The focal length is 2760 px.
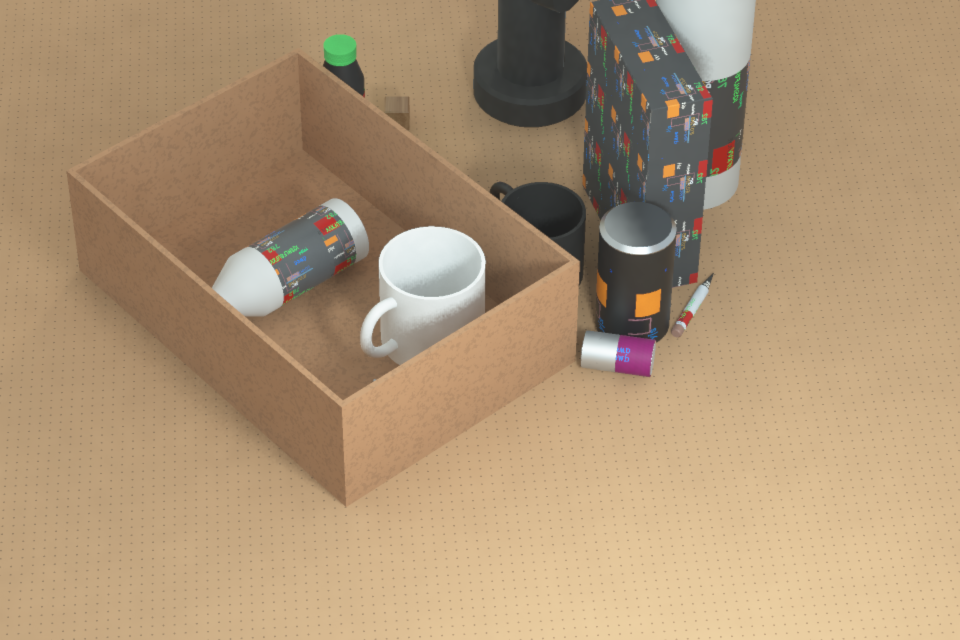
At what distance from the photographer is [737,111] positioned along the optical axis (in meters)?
2.496

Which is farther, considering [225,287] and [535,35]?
[535,35]

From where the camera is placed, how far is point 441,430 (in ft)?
7.649

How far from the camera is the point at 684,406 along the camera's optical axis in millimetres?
2380

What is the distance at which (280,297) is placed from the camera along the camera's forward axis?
242.6cm

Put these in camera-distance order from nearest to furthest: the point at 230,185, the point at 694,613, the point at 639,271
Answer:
the point at 694,613
the point at 639,271
the point at 230,185

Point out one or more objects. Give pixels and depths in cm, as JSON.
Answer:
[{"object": "block", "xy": [398, 110], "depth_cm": 262.3}, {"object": "box", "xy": [646, 122], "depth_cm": 234.6}]

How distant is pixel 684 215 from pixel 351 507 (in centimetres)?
40.1

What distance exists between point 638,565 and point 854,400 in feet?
0.887

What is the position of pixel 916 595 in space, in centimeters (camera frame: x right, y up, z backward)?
(35.3, -22.3, -223.1)

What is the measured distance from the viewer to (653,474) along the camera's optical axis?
232.4 centimetres

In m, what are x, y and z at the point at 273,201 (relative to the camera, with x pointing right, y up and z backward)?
(-0.192, 0.110, -2.561)

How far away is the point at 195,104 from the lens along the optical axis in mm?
2479

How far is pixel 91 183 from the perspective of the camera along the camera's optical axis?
7.995ft

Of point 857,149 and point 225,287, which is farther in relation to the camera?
point 857,149

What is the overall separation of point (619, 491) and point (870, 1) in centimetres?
72.0

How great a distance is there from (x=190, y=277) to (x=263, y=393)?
0.378ft

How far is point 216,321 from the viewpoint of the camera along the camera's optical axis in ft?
7.611
